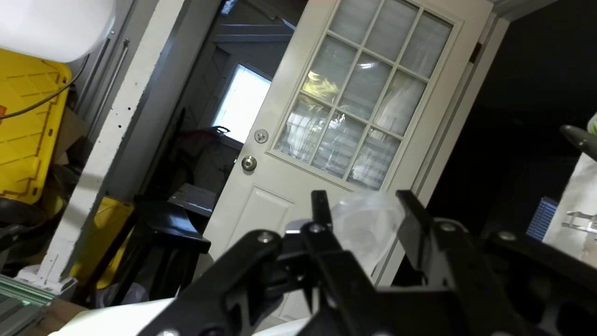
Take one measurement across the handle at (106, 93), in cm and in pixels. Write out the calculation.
Real span ≈ 62.7 cm
Endpoints: (91, 133), (128, 39)
Span in pixels = sqrt((128 - 91)^2 + (133 - 39)^2) = 101 px
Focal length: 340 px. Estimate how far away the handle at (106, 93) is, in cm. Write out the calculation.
Depth = focal length * real span / span in pixels = 340 * 62.7 / 101 = 211.1 cm
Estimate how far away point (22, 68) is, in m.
1.563
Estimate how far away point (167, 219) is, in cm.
137.4
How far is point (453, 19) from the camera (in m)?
1.669
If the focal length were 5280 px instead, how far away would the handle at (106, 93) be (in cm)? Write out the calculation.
Depth = focal length * real span / span in pixels = 5280 * 62.7 / 101 = 3277.8 cm
